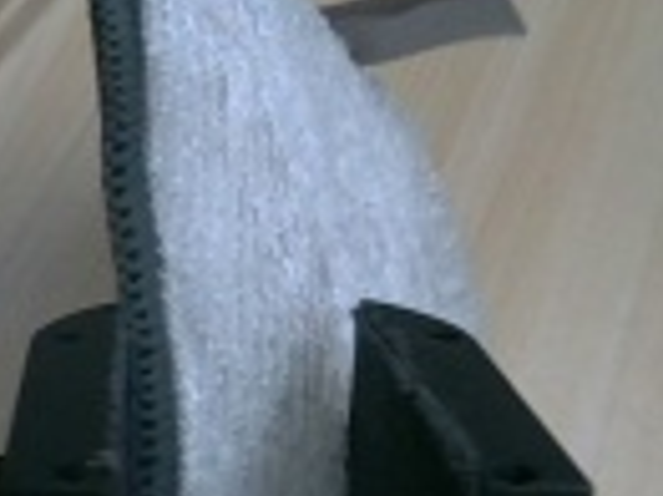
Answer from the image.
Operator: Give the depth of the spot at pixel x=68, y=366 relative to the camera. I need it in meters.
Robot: 0.092 m.
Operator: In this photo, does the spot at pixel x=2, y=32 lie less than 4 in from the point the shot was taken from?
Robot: No.
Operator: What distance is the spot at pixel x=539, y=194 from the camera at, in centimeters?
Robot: 22.0 cm.
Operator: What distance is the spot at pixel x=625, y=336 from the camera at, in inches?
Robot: 8.1 in.
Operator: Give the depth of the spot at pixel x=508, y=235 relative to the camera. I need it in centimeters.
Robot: 21.2 cm.
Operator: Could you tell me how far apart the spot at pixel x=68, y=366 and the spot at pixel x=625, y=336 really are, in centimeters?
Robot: 13.6 cm.
